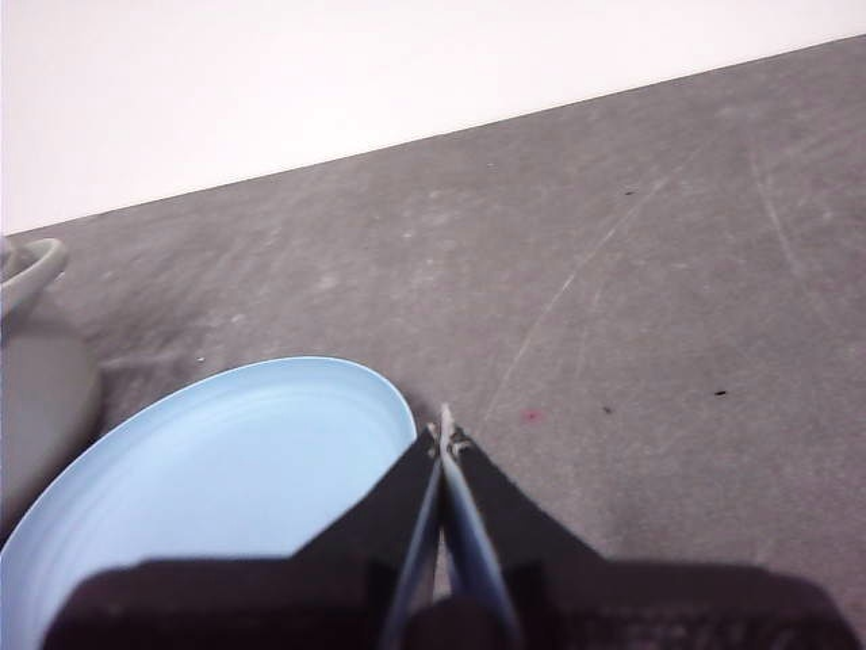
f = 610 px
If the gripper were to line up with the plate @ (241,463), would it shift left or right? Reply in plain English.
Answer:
The plate? left.
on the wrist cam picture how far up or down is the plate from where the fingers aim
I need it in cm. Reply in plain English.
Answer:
About 11.4 cm down.
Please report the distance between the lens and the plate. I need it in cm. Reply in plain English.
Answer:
About 32.3 cm from the camera.
